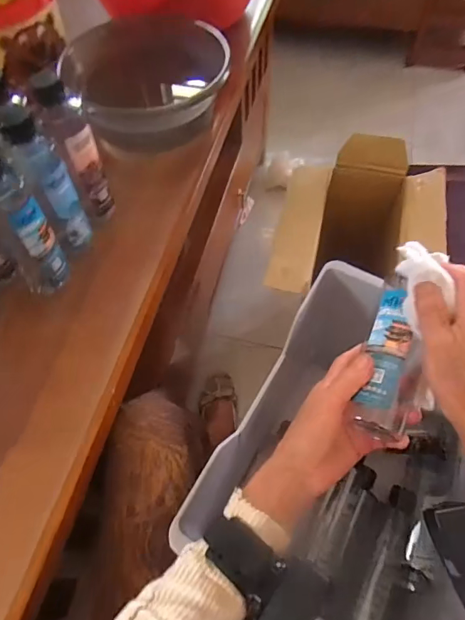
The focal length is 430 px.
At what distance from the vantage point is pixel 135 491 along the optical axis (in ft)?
1.430

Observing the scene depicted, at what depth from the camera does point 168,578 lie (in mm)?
308

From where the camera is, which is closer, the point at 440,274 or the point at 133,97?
the point at 440,274

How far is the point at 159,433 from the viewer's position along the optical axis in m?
0.463

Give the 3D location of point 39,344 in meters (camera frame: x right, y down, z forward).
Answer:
(-0.214, 0.039, 0.475)

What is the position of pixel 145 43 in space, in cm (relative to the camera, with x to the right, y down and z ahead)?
(-13.7, -41.7, 67.1)

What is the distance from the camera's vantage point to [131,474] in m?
0.443

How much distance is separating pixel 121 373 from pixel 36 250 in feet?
0.506

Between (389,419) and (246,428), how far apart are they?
6.35 inches

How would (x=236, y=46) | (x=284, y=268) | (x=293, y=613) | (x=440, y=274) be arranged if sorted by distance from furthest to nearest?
(x=236, y=46) → (x=284, y=268) → (x=440, y=274) → (x=293, y=613)

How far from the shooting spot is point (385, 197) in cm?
72.3

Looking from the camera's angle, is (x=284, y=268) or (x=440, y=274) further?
(x=284, y=268)

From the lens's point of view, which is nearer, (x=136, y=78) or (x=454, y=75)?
(x=136, y=78)

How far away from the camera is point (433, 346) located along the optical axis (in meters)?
0.337

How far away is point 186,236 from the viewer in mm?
580

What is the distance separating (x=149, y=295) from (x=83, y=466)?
0.667 feet

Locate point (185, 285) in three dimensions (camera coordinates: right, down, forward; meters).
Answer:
(-0.080, -0.041, 0.729)

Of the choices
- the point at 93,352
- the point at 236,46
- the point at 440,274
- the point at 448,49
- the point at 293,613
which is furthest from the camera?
the point at 448,49

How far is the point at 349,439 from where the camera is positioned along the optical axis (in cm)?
37.0

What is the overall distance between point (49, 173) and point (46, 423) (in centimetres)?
25.5

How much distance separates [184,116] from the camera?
0.586 m

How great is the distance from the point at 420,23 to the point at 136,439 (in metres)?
1.692

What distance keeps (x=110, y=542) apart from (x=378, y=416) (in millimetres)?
293
